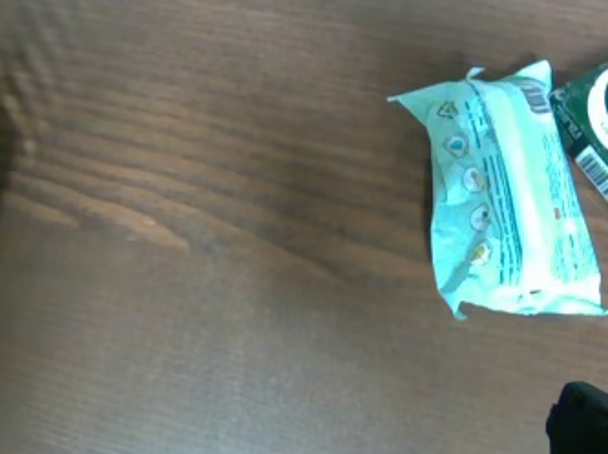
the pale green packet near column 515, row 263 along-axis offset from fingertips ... 5.6 in
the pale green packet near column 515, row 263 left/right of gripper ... right
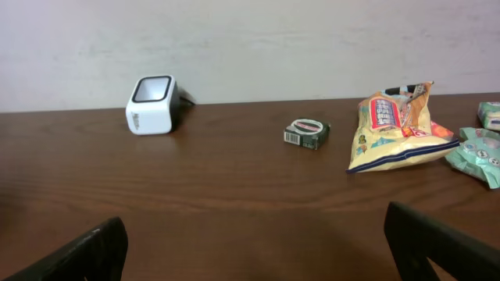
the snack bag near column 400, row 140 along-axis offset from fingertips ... 9.7 in
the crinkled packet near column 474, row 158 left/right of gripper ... right
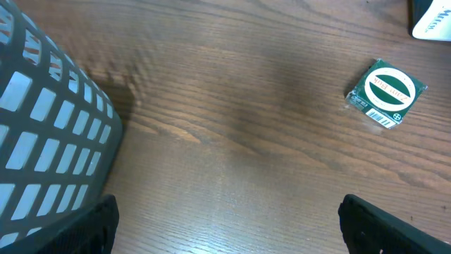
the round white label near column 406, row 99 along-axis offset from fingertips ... 7.3 in
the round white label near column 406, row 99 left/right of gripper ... right
